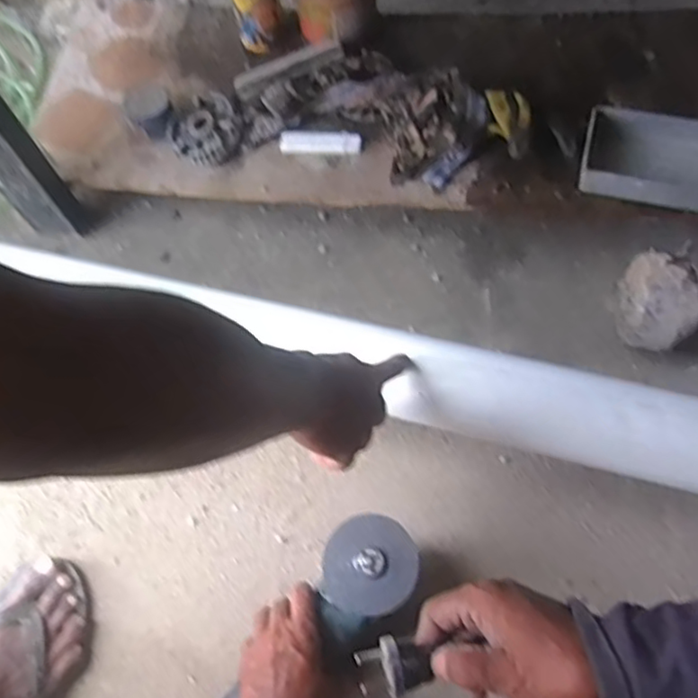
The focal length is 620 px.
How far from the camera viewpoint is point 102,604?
2.218 feet

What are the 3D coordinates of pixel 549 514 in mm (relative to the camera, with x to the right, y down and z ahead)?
(228, 189, 704)

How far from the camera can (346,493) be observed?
71.9 centimetres

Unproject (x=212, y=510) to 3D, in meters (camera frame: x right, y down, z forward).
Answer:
(-0.158, 0.187, 0.715)

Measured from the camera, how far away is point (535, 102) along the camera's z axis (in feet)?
2.61

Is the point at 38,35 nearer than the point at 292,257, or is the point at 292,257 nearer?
the point at 292,257

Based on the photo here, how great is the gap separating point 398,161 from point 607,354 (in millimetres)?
360

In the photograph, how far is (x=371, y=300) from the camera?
0.83 metres

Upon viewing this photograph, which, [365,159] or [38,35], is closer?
[365,159]

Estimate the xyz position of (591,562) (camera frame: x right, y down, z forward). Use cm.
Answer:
(26.6, 23.5, 67.9)

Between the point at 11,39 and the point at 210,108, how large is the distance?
19.55 inches

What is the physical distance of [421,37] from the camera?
0.91m

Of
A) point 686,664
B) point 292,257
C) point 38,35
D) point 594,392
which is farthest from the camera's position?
point 38,35

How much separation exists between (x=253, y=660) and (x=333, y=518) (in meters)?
0.18

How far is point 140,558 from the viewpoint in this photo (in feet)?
2.28

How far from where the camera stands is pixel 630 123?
771 mm

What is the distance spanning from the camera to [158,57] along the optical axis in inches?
35.85

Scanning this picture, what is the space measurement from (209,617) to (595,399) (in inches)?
18.15

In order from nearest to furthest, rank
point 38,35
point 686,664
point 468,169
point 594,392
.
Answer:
1. point 686,664
2. point 594,392
3. point 468,169
4. point 38,35

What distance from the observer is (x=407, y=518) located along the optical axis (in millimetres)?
705

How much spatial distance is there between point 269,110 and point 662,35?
543 mm

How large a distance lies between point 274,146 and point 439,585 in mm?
585

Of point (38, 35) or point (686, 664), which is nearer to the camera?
point (686, 664)
